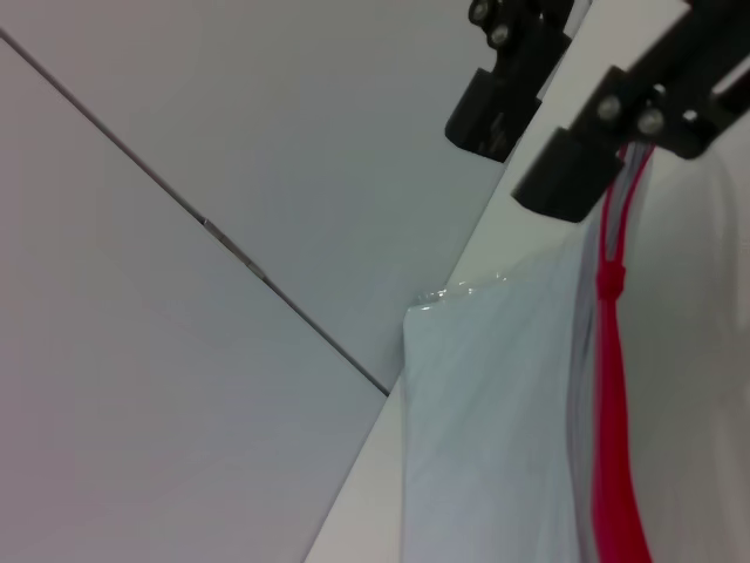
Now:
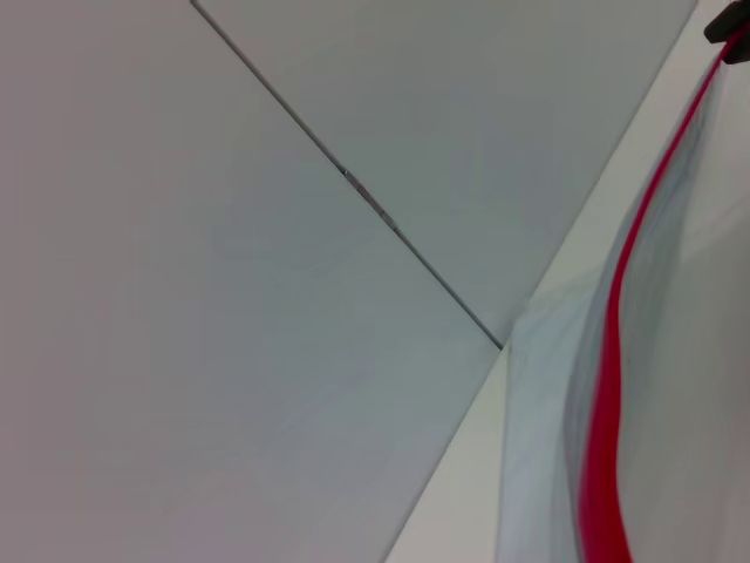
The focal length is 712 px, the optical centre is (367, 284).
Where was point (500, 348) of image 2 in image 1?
[388, 393]
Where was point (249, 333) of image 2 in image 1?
[97, 405]
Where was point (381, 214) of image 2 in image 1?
[248, 263]
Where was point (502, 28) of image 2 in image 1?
[370, 65]
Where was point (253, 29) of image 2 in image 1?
[88, 74]
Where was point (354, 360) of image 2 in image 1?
[223, 422]
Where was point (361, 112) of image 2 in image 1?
[219, 156]
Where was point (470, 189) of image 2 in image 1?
[345, 231]
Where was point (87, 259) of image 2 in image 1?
out of view
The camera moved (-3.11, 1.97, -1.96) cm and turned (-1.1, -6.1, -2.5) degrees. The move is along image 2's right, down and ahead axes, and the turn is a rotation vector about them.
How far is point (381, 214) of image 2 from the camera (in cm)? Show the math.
Same point in image 1: (248, 263)
Lens distortion: small
With the camera's turn undone = (248, 263) rotated by (1.1, 6.1, 2.5) degrees = (326, 246)
Parallax in x = 326 - 381 = -55 px
Pixels from centre = 326 - 367 = -41 px
Depth = (focal length * move right - pixels from centre * move ahead) / parallax = (712 * (-3.11) - (-41) * (-1.96)) / (-55) = (-2214.32 - 80.36) / (-55) = -2294.68 / (-55) = 41.7 cm
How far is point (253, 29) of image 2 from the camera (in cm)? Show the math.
Same point in image 1: (88, 74)
Lens distortion: small
With the camera's turn undone = (88, 74) rotated by (1.1, 6.1, 2.5) degrees = (180, 56)
Parallax in x = 180 - 253 = -73 px
Pixels from centre = 180 - 367 = -187 px
Depth = (focal length * move right - pixels from centre * move ahead) / parallax = (712 * (-3.11) - (-187) * (-1.96)) / (-73) = (-2214.32 - 366.52) / (-73) = -2580.84 / (-73) = 35.4 cm
